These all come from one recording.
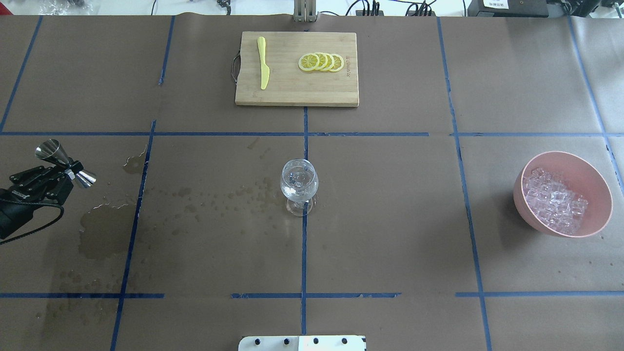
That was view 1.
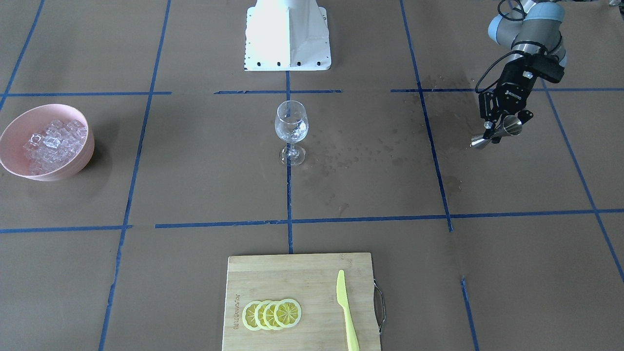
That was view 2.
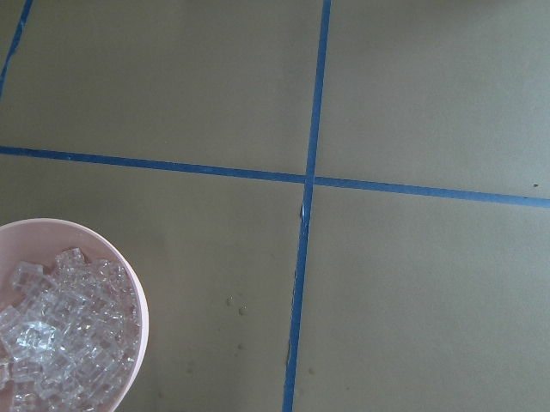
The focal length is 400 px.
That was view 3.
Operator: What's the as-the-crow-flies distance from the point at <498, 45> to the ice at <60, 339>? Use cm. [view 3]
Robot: Best guess: 60.6 cm.
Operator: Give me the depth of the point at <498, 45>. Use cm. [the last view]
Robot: Roughly 51.0 cm.
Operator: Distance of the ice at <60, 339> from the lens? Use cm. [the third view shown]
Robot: The camera is 37.4 cm from the ice at <60, 339>.
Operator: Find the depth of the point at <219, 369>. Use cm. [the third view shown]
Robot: Roughly 41.6 cm from the viewpoint.
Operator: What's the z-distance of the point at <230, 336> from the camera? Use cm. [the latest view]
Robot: The point at <230, 336> sits about 42.4 cm away.
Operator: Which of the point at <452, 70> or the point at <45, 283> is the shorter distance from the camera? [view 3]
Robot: The point at <45, 283>, I think.
